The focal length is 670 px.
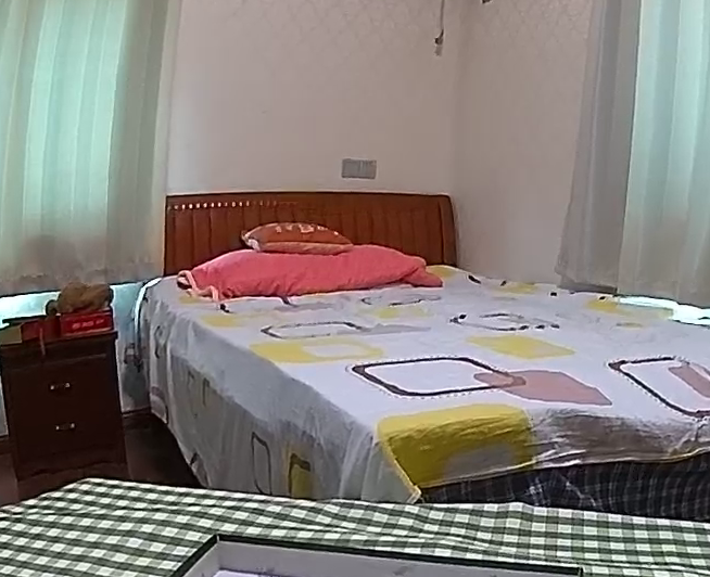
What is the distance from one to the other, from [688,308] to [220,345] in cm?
141.8

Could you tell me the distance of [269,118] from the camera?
9.515 ft

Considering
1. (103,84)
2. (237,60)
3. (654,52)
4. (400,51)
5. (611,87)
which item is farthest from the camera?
(400,51)

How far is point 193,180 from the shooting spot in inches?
109.41

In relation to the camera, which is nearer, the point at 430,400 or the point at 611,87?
the point at 430,400

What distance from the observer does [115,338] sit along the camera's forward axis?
7.553 feet

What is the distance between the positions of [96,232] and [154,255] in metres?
0.265

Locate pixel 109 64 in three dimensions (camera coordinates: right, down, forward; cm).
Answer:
(-101.5, -95.5, 248.4)

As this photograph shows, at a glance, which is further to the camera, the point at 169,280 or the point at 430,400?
the point at 169,280

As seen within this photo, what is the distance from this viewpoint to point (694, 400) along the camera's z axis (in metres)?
1.075

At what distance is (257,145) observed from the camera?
2892 mm

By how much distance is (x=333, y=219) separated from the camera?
3.002 m

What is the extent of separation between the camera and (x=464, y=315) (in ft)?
5.776

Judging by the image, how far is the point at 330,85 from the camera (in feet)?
9.834

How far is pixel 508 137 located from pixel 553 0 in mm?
668

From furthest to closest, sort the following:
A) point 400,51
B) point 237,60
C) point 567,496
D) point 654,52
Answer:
point 400,51 → point 237,60 → point 654,52 → point 567,496

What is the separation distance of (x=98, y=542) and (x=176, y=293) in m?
1.833

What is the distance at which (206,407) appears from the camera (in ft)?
4.903

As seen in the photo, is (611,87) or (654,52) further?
(611,87)

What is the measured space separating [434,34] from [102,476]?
247.5 cm

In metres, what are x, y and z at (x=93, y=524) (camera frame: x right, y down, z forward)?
(-0.302, 0.238, 0.672)

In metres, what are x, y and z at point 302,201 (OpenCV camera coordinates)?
(-0.238, -0.390, 2.934)

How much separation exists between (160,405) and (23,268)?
35.06 inches
